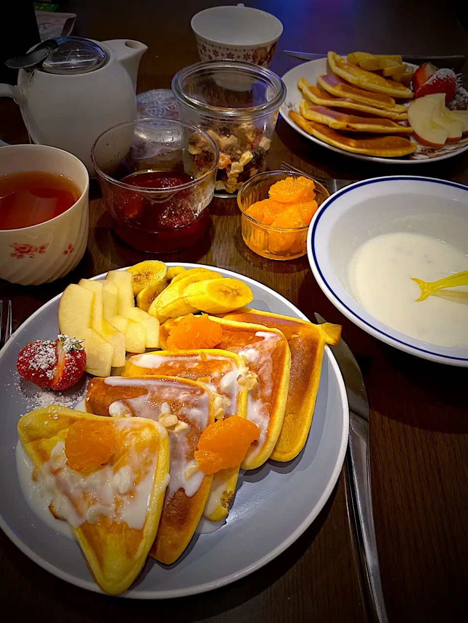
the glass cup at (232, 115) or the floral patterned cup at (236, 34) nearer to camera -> the glass cup
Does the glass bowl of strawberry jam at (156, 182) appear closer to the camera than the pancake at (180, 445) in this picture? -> no
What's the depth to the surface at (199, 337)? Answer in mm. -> 388 mm
